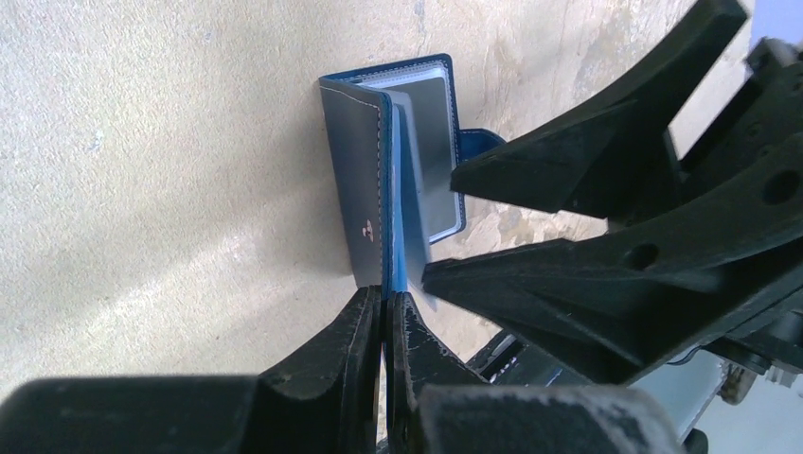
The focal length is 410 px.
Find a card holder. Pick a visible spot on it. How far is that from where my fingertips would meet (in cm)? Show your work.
Where the fingertips would meet: at (385, 297), depth ≈ 14.8 cm
Card holder: at (391, 174), depth ≈ 12.5 cm
Forward = object depth − fingertip depth = 12.5 − 14.8 = -2.3 cm
Right of the fingertips ≈ 0.3 cm
Down from the fingertips ≈ -4.1 cm
Total distance = √(forward² + right² + down²) = √((-2.3)² + 0.3² + (-4.1)²) = 4.7 cm
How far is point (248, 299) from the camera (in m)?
0.192
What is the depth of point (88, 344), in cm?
15.8
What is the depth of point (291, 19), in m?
0.168
